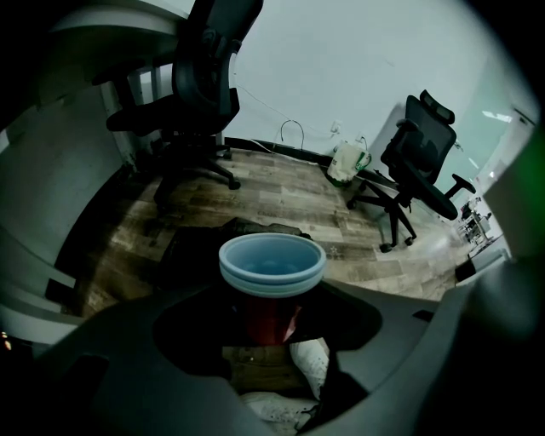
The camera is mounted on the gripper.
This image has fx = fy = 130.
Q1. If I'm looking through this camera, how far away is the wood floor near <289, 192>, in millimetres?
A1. I'd estimate 789 millimetres.

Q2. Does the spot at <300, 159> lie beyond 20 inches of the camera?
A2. Yep.

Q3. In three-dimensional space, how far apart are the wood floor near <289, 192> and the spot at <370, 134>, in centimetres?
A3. Close to 96 centimetres.

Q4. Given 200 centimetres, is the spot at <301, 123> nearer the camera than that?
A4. Yep.

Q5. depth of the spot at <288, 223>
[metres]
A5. Roughly 0.64 metres.

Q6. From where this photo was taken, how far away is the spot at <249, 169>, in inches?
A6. 34 inches from the camera.

